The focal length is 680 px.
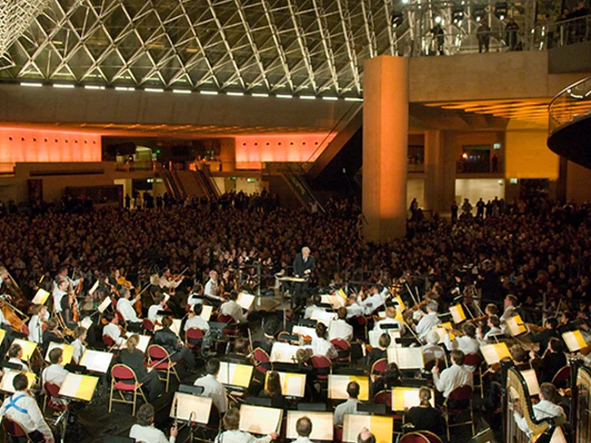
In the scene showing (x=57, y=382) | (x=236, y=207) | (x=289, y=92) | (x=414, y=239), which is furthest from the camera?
(x=289, y=92)

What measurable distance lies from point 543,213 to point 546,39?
8.37 meters

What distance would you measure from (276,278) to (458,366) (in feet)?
29.0

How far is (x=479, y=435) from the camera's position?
23.0 ft

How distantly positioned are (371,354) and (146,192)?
35708 mm

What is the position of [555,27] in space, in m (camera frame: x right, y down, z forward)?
(8.40, -6.27, 22.52)

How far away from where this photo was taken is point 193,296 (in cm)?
1445

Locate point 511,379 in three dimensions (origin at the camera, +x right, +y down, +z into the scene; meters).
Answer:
(2.17, 1.59, 6.99)

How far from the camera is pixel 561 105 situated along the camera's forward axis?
61.5 feet

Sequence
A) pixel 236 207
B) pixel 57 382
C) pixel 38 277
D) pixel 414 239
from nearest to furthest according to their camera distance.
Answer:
1. pixel 57 382
2. pixel 38 277
3. pixel 414 239
4. pixel 236 207

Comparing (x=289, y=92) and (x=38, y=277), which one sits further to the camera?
(x=289, y=92)

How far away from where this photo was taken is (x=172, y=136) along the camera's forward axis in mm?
54995

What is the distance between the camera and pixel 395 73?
79.4 ft

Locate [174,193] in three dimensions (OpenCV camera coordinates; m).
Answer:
(-8.25, -1.88, 46.07)

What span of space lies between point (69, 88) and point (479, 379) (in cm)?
3167

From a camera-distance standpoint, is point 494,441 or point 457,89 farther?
point 457,89

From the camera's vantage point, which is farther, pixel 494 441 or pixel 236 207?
pixel 236 207

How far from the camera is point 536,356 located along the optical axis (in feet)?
32.8

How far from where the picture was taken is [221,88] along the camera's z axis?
43.6 m

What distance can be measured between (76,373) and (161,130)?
39.3 m

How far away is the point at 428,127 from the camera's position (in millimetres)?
39095

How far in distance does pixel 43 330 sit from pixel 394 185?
53.2ft

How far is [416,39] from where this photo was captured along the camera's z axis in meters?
25.0
